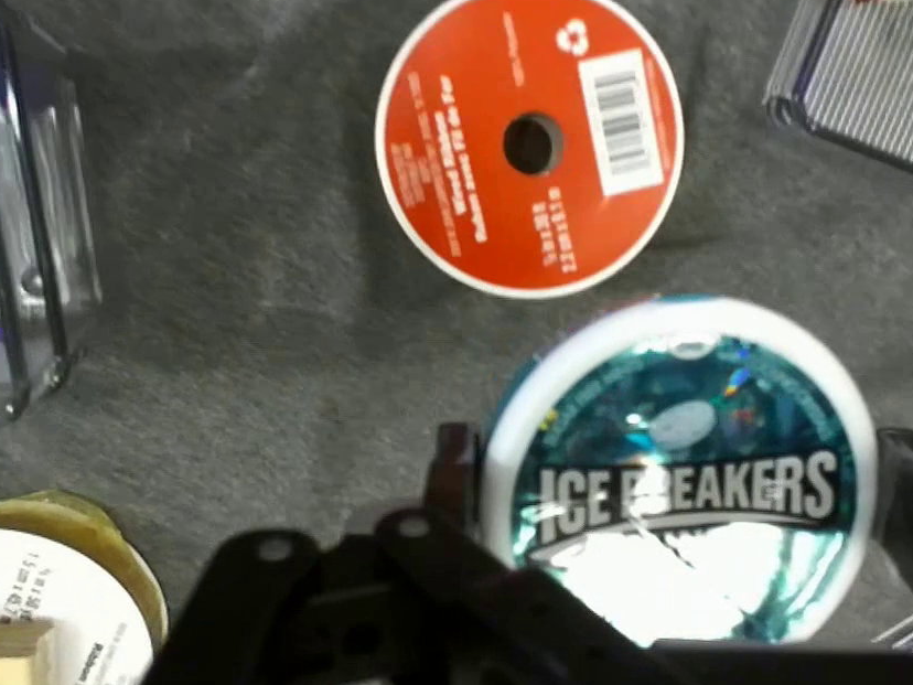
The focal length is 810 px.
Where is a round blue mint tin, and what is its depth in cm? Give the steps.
Location: (677, 491)
Edges: (484, 470), (876, 470)
Apparent span = 876 - 484 = 392 px
Real span ~ 7.5 cm
Depth = focal length * real span / apparent span = 810 * 7.5 / 392 = 15.5 cm
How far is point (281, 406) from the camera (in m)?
0.295
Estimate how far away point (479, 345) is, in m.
0.293
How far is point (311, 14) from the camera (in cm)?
26.7
